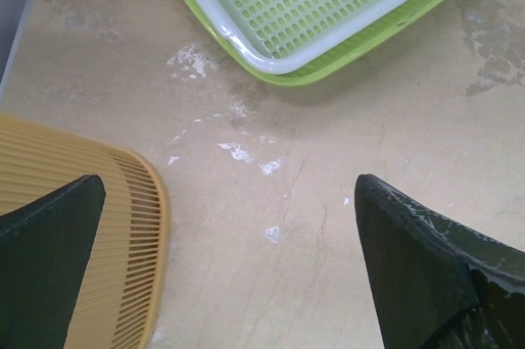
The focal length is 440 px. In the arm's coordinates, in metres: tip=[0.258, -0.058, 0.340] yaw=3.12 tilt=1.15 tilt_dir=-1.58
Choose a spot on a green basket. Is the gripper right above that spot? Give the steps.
Green basket: pixel (368, 39)
Where the gripper would land: (254, 228)
Offset right in the picture ≈ 0.109 m
Offset up in the picture ≈ 0.168 m
Picture right, in the arm's axes = (cos(yaw), sin(yaw)) = (cos(3.12), sin(3.12)) = (-1.000, 0.022)
Picture up, in the arm's axes = (-sin(yaw), cos(yaw)) = (-0.022, -1.000)
Move = offset right · picture right + offset up · picture up = 0.109 · (-1.000, 0.022) + 0.168 · (-0.022, -1.000) = (-0.113, -0.166) m
Goal = tip + move = (0.258, -0.058) + (-0.113, -0.166) = (0.145, -0.224) m
Distance to move = √((-0.113)² + (-0.166)²) = 0.201 m
Lined up (within 0.02 m)? 0.201 ≥ 0.02, so no
